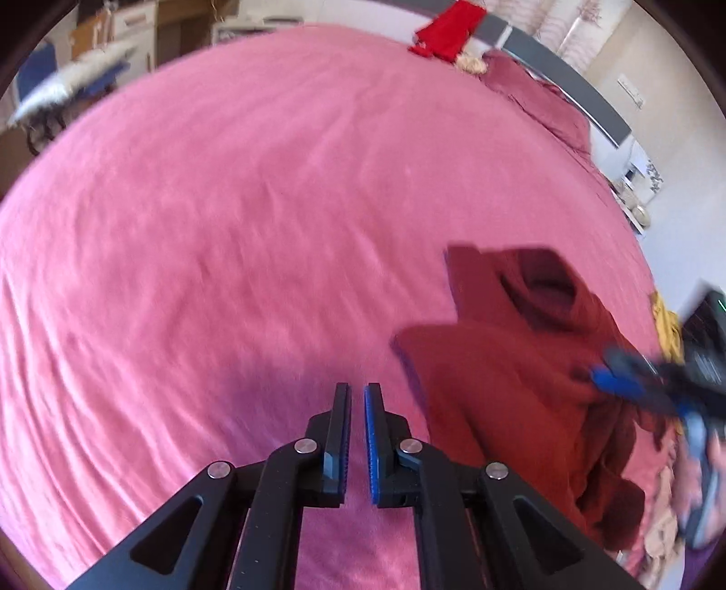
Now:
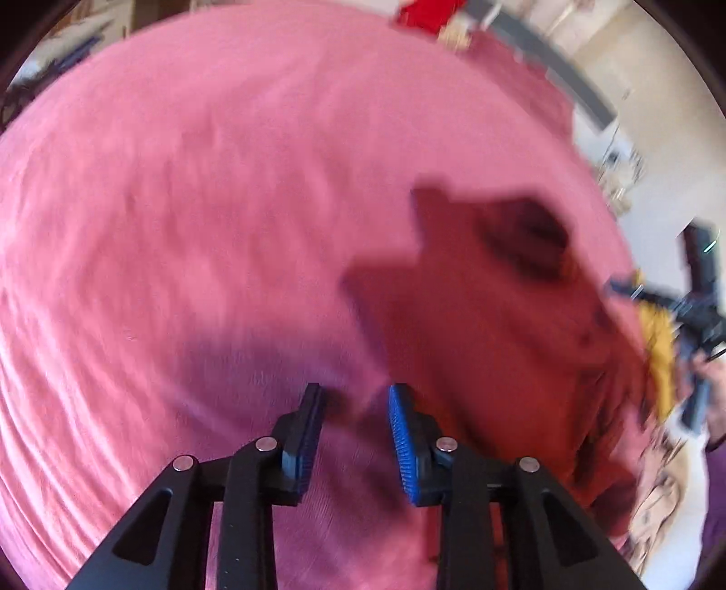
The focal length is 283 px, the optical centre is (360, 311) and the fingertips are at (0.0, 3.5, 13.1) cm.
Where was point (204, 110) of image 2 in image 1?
[258, 174]
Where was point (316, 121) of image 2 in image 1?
[361, 187]
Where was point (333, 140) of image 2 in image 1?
[378, 209]
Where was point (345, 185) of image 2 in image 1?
[391, 254]
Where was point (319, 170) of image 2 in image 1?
[368, 240]
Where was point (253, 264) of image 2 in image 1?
[323, 330]
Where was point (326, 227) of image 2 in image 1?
[379, 293]
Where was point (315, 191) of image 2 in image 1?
[366, 260]
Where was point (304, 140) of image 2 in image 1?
[352, 209]
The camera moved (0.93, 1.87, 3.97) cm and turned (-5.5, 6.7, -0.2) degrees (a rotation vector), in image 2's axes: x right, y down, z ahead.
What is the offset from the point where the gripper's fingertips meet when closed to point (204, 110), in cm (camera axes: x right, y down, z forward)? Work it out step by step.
Same point in image 1: (258, 174)
Lens distortion: too large to triangulate
Estimated depth ~ 16.2 cm
Right of the camera ~ -12.9 cm
Down from the camera ~ -16.7 cm
From the fingertips = (right, down, depth) - fingertips = (-12.9, -16.7, 16.2) - (0.0, 3.5, 13.1) = (-12.9, -20.2, 3.1) cm
Between the fingers? no
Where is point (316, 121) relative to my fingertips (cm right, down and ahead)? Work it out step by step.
Same point in image 1: (361, 187)
Lens distortion: too large to triangulate
Estimated depth ~ 19.4 cm
Right of the camera ~ -3.6 cm
Down from the camera ~ -15.8 cm
From the fingertips = (right, down, depth) - fingertips = (-3.6, -15.8, 19.4) - (0.0, 3.5, 13.1) = (-3.6, -19.3, 6.3) cm
Between the fingers? no
